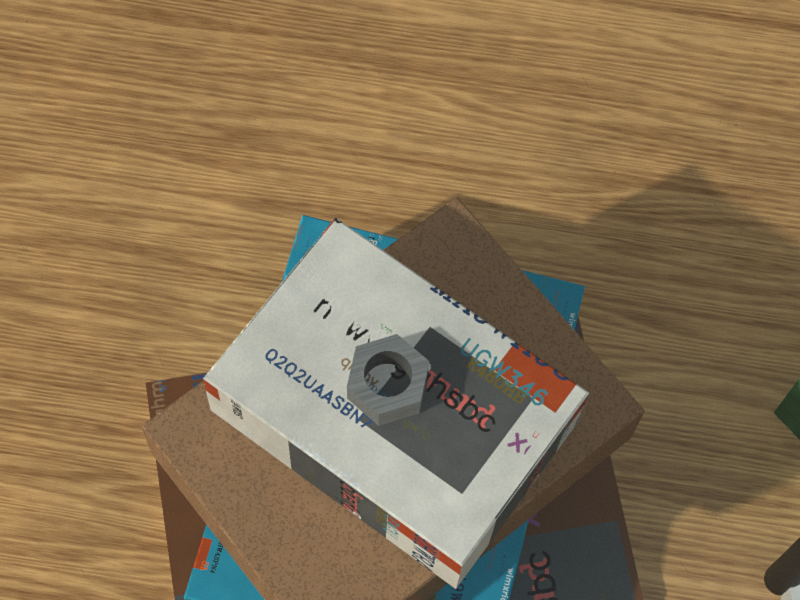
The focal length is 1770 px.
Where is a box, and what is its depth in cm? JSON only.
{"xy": [413, 461], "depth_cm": 60.6}
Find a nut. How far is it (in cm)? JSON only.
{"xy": [387, 355], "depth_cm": 61.0}
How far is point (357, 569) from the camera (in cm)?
63.1
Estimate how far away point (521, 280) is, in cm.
67.3
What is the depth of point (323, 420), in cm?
61.1
